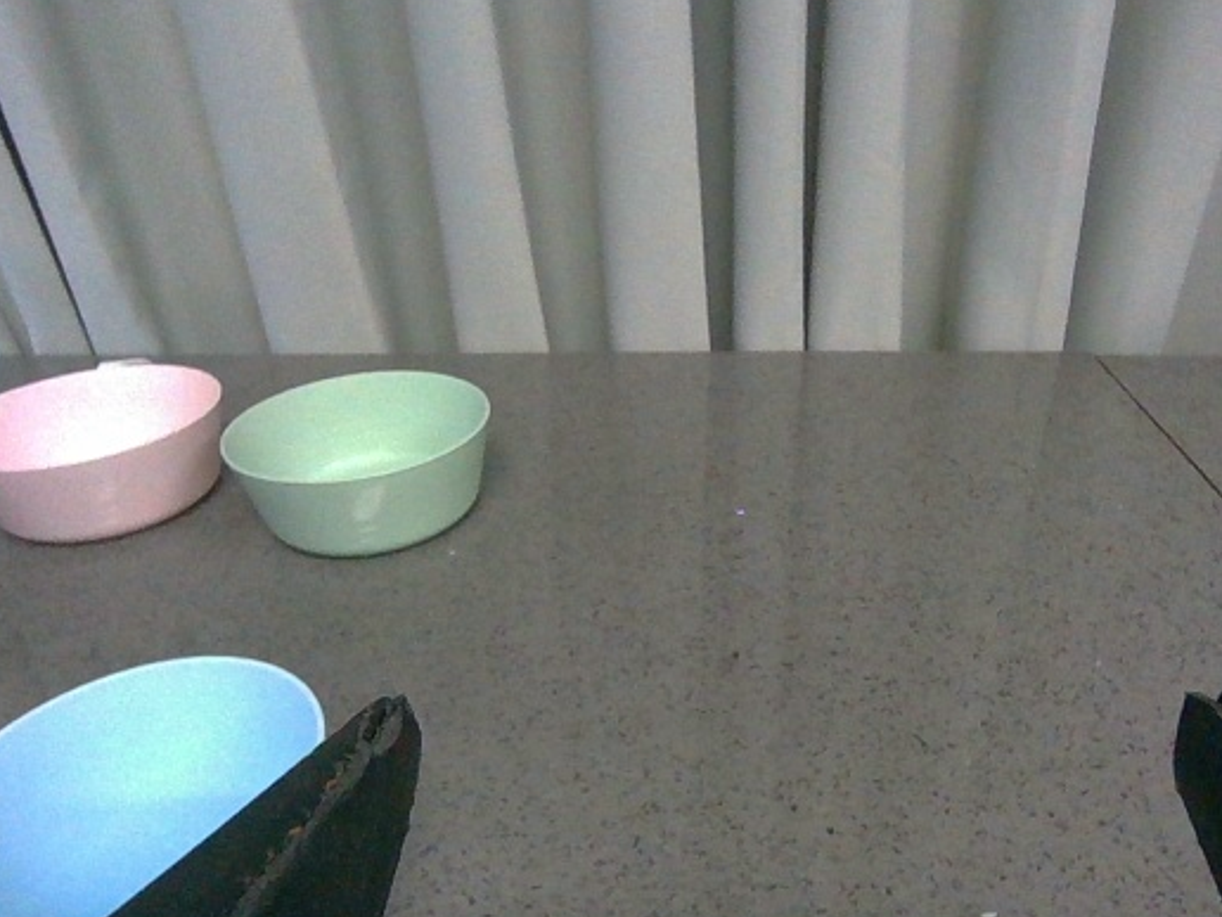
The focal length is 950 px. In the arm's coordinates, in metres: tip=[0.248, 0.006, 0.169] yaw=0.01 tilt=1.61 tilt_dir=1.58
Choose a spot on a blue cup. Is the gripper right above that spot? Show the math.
Blue cup: pixel (103, 804)
Spot straight below the gripper: below the image
Gap right in the image ~ -0.156 m
Gap up in the image ~ 0.089 m
Image right, in the arm's axes = (cos(yaw), sin(yaw)) = (cos(0.01), sin(0.01)) = (1.000, 0.010)
Image up, in the arm's axes = (-sin(yaw), cos(yaw)) = (-0.010, 1.000)
Move = gap right * image right + gap up * image up = -0.156 * (1.000, 0.010) + 0.089 * (-0.010, 1.000) = (-0.157, 0.087) m
Target = tip + move = (0.248, 0.006) + (-0.157, 0.087) = (0.091, 0.093) m
Length of the move = sqrt((-0.157)**2 + 0.087**2) = 0.179 m
Lined up (within 0.02 m)? 0.179 >= 0.02, so no
